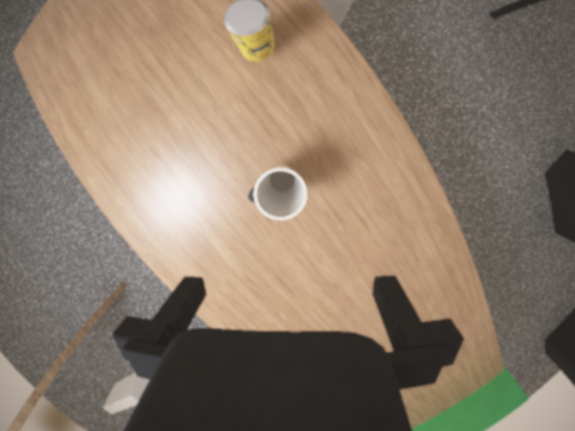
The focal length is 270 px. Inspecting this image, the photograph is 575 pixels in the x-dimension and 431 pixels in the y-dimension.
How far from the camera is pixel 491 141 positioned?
1.100 meters

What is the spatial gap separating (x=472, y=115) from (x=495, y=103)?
0.188 meters

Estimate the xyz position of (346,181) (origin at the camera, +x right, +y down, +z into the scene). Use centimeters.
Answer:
(9.8, -5.8, 44.1)

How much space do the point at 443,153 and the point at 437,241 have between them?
87.7 cm

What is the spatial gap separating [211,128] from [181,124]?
0.055m

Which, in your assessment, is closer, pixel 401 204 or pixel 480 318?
pixel 401 204

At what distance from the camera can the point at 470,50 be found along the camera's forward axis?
0.958 metres

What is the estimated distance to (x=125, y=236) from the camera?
0.472m

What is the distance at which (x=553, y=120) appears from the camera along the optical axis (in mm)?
1026

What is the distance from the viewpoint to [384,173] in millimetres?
436

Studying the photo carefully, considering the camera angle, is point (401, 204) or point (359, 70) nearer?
point (359, 70)

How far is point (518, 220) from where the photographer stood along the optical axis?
4.049ft

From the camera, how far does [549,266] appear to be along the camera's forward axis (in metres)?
1.349

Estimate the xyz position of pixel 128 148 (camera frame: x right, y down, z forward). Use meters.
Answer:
(-0.289, -0.123, 0.421)

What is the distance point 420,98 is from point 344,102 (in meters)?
0.907

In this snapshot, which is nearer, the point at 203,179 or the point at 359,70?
the point at 359,70

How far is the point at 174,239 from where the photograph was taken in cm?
47.3
